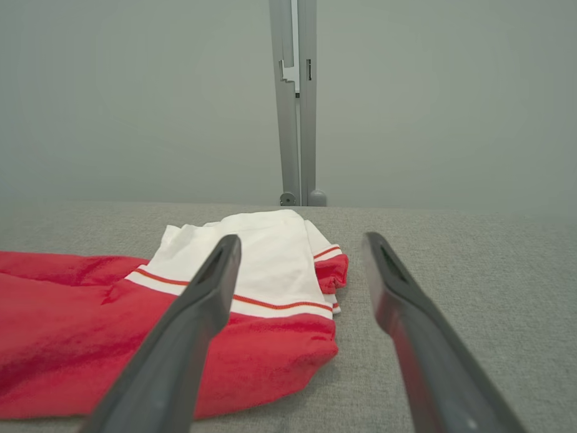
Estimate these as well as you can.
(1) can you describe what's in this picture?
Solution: a red and white piece of fabric lies crumpled on a grey speckled surface between two dark gripper fingers, with a pale wall and metal posts behind it.
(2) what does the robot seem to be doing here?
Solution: it seems to be reaching in to pick up or fold some cloth.
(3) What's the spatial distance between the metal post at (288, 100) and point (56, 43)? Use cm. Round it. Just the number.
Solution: 48
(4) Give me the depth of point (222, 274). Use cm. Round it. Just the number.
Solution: 9
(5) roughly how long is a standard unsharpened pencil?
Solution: about 19 cm
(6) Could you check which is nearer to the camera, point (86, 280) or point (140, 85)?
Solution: point (86, 280)
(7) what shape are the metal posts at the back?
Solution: they're long, straight and narrow.
